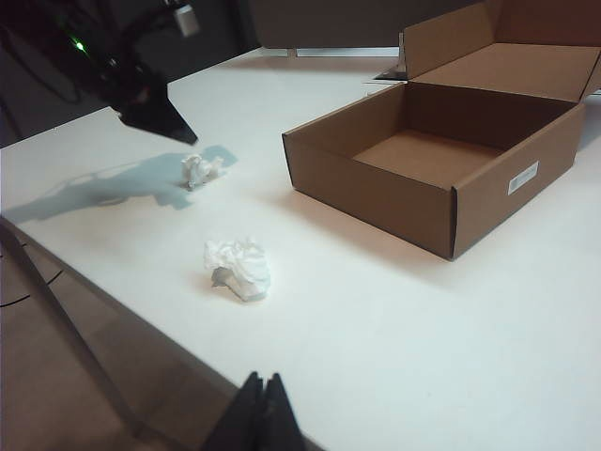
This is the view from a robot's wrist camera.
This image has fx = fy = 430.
Depth ordering question: point (211, 54) in front of point (23, 14) relative to the camera? (yes/no)
No
Which is nearer in depth, point (472, 316) or point (393, 98)?
point (472, 316)
Estimate depth: point (583, 87). Use mm. Digits only.
370
